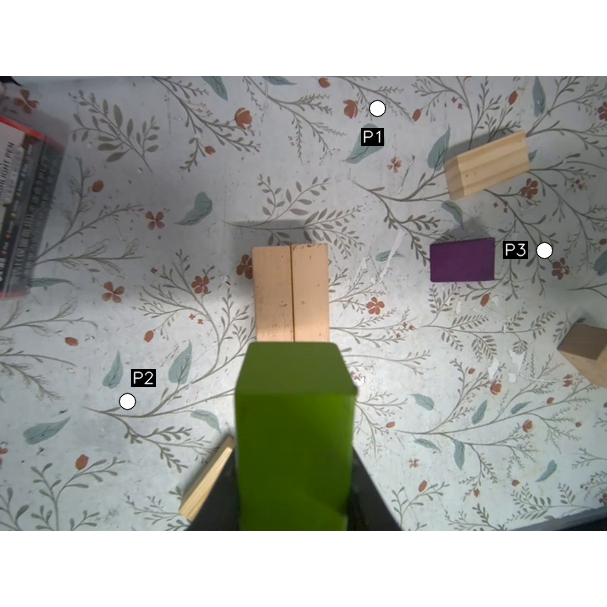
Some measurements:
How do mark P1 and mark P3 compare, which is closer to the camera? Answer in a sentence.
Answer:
Mark P1 is the nearer one.
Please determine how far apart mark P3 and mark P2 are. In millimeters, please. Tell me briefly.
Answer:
Best guess: 365 millimeters.
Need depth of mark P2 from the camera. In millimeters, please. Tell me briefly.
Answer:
Roughly 181 millimeters from the viewpoint.
